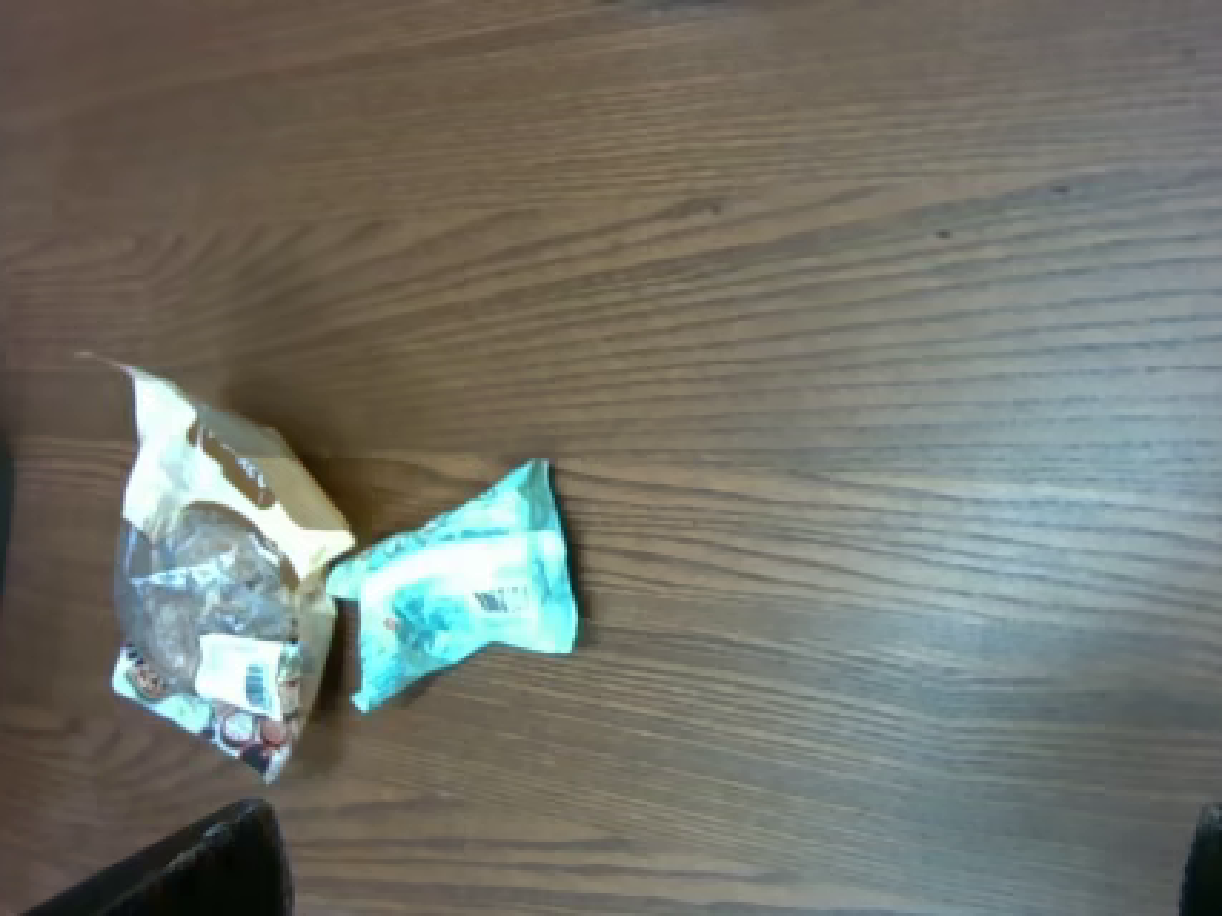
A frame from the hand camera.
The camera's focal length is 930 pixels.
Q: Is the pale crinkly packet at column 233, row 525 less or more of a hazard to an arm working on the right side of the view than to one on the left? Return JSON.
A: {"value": "less"}
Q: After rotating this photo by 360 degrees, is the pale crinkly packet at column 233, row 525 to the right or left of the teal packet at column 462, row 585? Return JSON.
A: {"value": "left"}
